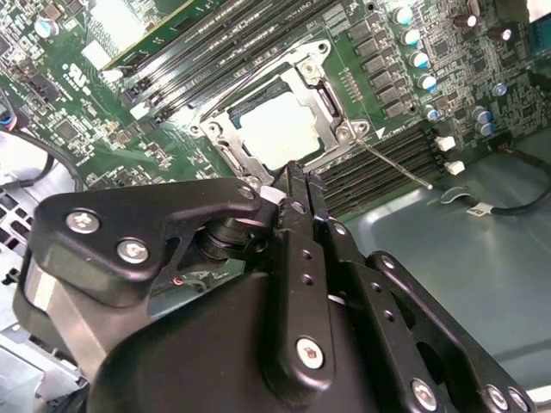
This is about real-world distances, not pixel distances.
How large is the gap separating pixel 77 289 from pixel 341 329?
5.8cm

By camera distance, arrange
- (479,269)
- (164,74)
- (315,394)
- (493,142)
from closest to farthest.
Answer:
(315,394) < (479,269) < (164,74) < (493,142)

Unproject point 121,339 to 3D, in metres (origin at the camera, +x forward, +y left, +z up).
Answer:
(0.063, 0.028, -0.025)

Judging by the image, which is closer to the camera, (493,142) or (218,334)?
(218,334)

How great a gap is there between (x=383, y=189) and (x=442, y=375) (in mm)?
169

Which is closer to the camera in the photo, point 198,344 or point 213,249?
point 198,344

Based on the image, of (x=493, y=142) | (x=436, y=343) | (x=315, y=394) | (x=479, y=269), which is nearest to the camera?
(x=315, y=394)

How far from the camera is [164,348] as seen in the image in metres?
0.057

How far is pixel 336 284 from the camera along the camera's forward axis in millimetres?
100

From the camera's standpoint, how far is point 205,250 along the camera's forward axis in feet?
0.352

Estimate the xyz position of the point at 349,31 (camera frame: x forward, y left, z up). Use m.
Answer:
(0.187, -0.042, 0.096)

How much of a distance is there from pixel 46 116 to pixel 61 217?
0.196 meters

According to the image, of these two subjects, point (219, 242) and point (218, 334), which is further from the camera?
point (219, 242)

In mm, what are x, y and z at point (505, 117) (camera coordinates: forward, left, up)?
(217, -149, 56)

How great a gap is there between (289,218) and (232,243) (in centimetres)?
2.0

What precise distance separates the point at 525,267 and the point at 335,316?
13.7 centimetres

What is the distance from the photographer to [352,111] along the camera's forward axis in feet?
0.707

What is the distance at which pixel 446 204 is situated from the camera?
0.226 metres

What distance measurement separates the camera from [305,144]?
21.9 centimetres

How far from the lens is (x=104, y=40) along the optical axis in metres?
0.195

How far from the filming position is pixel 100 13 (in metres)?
0.188

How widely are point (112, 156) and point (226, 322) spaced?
20.4cm

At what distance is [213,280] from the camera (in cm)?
29.2
